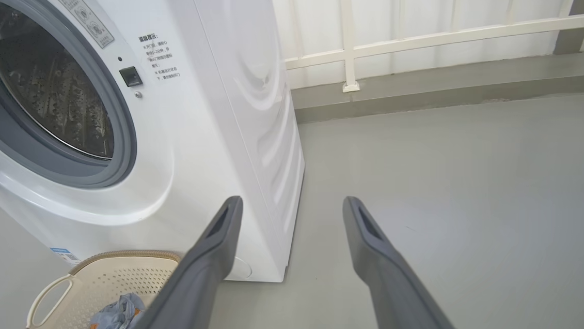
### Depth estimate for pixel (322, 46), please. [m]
Around 1.011 m.

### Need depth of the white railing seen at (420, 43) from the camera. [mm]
It's roughly 934 mm from the lens.

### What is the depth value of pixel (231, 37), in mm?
It's roughly 337 mm from the lens.

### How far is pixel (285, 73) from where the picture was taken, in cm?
Approximately 61.8 cm.

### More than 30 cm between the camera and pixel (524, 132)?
yes

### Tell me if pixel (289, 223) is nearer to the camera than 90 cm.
yes

